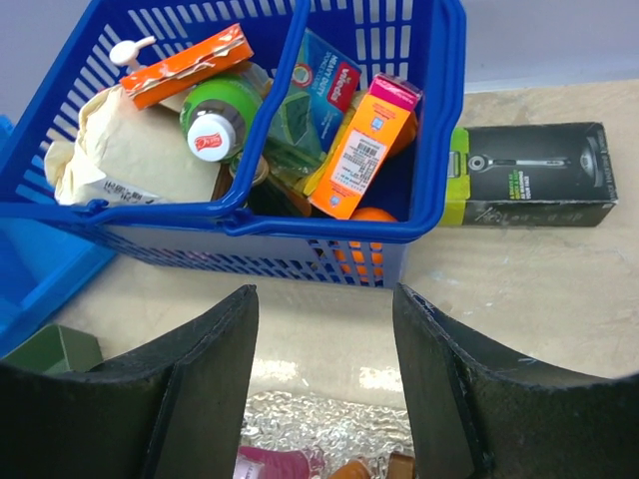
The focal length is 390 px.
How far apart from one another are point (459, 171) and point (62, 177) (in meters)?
0.373

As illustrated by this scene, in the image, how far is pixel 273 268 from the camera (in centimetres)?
41.1

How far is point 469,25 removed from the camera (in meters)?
0.473

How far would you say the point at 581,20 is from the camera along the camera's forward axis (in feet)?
1.477

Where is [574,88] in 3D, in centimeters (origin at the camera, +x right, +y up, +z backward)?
(31.0, 19.7, -48.7)

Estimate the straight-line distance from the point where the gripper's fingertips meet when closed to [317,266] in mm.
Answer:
225

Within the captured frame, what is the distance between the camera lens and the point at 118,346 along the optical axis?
0.474 m

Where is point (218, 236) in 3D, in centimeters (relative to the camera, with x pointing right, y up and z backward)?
(-9.0, 0.8, -32.4)

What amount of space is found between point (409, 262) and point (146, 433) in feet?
1.304

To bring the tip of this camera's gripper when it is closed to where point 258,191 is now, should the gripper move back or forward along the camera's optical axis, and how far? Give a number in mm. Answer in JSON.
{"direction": "forward", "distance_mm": 178}

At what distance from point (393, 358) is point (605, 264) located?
235 millimetres

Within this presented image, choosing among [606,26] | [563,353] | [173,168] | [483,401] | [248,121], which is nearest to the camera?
[483,401]

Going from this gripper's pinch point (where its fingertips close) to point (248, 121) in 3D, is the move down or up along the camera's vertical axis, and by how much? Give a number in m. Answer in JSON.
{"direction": "up", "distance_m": 0.112}

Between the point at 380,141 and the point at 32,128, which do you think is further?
the point at 32,128

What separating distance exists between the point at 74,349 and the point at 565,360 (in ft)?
1.674

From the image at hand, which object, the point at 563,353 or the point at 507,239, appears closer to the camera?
the point at 563,353

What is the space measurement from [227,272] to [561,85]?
485mm

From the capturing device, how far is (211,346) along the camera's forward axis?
3.53 inches

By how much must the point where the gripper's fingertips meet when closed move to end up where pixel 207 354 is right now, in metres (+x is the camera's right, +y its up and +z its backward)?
(-0.025, -0.006, 0.062)

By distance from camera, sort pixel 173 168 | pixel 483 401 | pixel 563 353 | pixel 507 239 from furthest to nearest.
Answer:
pixel 507 239 > pixel 563 353 > pixel 173 168 > pixel 483 401

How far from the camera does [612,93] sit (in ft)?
1.551

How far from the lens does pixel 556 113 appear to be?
0.478 meters

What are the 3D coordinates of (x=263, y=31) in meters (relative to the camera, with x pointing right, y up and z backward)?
(-0.071, 0.237, -0.430)

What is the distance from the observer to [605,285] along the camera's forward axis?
38.6 centimetres

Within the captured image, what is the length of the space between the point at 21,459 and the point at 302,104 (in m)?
0.377

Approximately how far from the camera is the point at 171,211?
0.258 m

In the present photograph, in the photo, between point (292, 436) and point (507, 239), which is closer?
point (292, 436)
